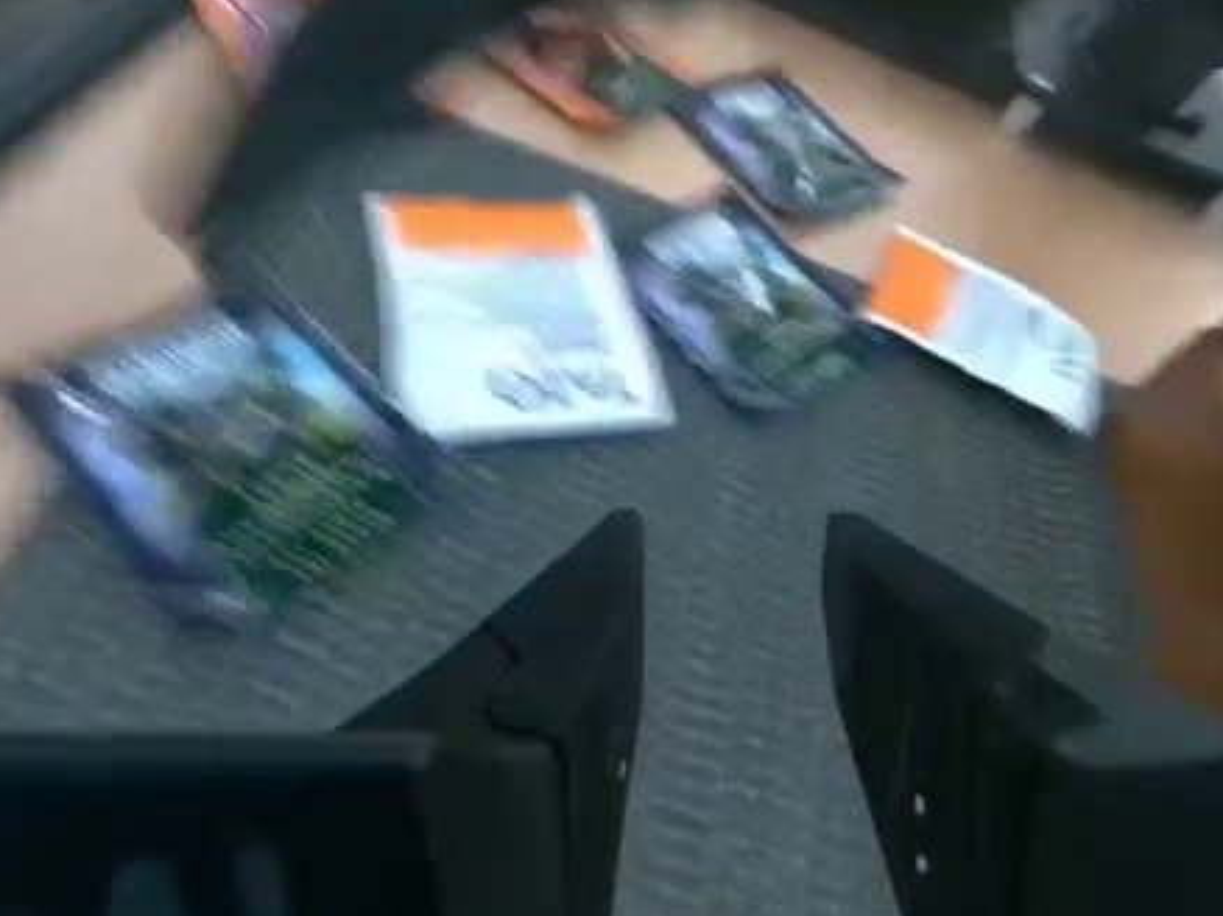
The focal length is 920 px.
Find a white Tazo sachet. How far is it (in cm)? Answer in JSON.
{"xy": [520, 358], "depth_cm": 24.3}
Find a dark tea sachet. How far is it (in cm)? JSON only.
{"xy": [241, 453], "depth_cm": 20.0}
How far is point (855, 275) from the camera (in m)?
0.312
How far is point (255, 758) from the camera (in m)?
0.036
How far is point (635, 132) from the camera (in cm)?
32.1
